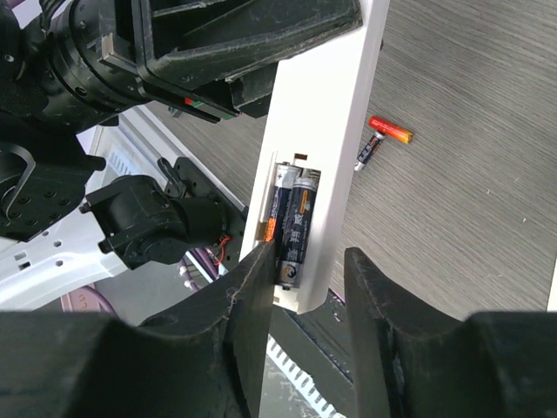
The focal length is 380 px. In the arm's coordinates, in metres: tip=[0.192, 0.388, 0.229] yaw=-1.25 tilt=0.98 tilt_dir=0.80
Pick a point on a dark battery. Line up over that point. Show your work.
Dark battery: at (297, 225)
Going straight down, the gripper lands at: (308, 252)
Offset right in the picture ≈ -0.003 m
Offset up in the picture ≈ 0.011 m
Picture right, in the arm's axes = (cos(yaw), sin(yaw)) = (cos(-1.25), sin(-1.25)) = (0.315, -0.949)
Picture up, in the arm's axes = (-sin(yaw), cos(yaw)) = (0.949, 0.315)
Move = offset right × picture right + offset up × picture up = -0.003 × (0.315, -0.949) + 0.011 × (0.949, 0.315) = (0.009, 0.006) m
New position = tip + move = (0.192, 0.388) + (0.009, 0.006) = (0.201, 0.394) m
Distance to move = √(0.009² + 0.006²) = 0.011 m
Lined up before moving (within 0.02 m)? 0.011 < 0.02, so yes
